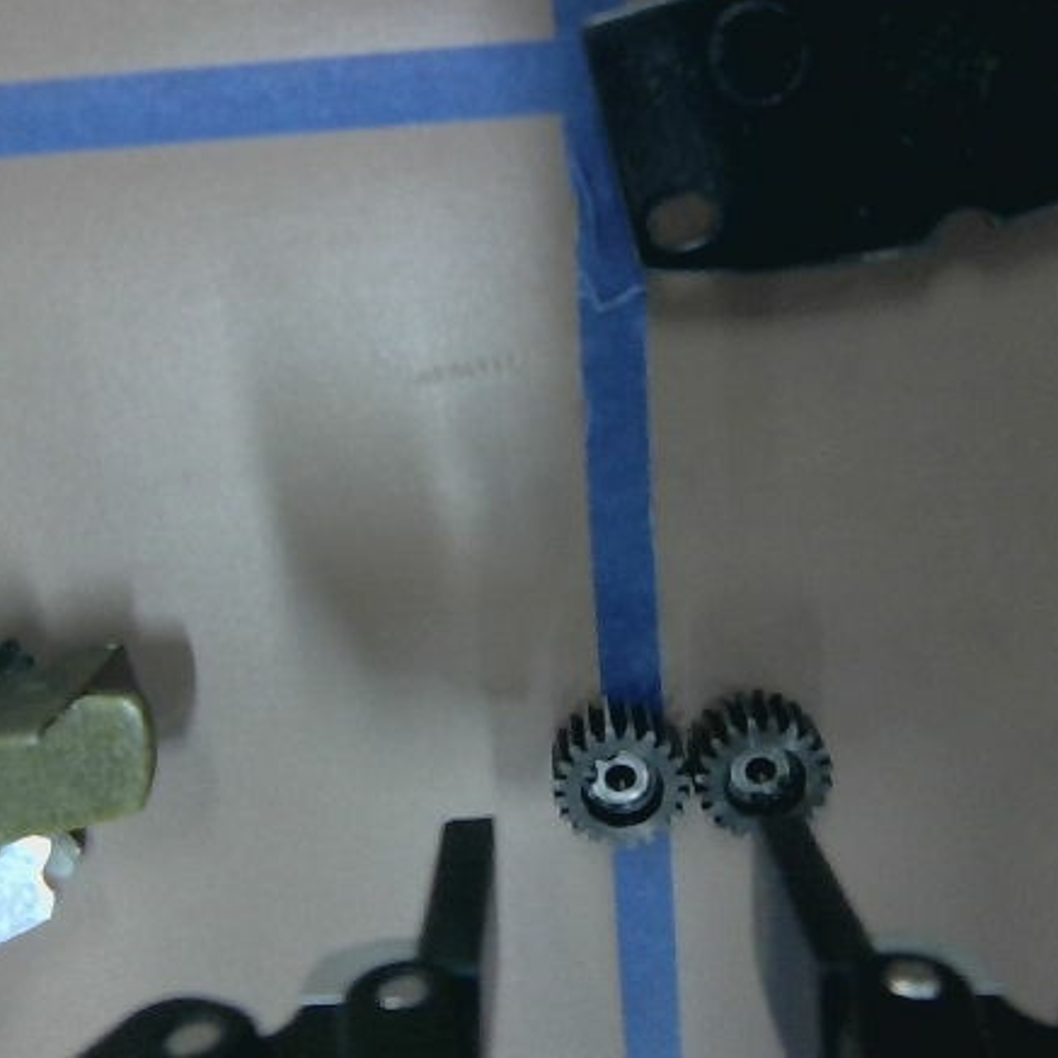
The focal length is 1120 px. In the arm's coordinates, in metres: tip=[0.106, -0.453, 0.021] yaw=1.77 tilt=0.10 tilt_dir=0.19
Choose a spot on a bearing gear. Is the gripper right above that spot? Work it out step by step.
Bearing gear: at (618, 766)
Where the gripper would land: (614, 812)
Offset right in the picture ≈ 0.000 m
Offset up in the picture ≈ 0.007 m
Picture right, in the arm's axes = (cos(yaw), sin(yaw)) = (cos(1.77), sin(1.77)) = (-0.198, 0.980)
Picture up, in the arm's axes = (-sin(yaw), cos(yaw)) = (-0.980, -0.198)
Move = offset right · picture right + offset up · picture up = 0.000 · (-0.198, 0.980) + 0.007 · (-0.980, -0.198) = (-0.007, -0.001) m
Goal = tip + move = (0.106, -0.453) + (-0.007, -0.001) = (0.099, -0.454) m
Length of the move = √((-0.007)² + (-0.001)²) = 0.007 m
Lined up (within 0.02 m)? 0.007 < 0.02, so yes
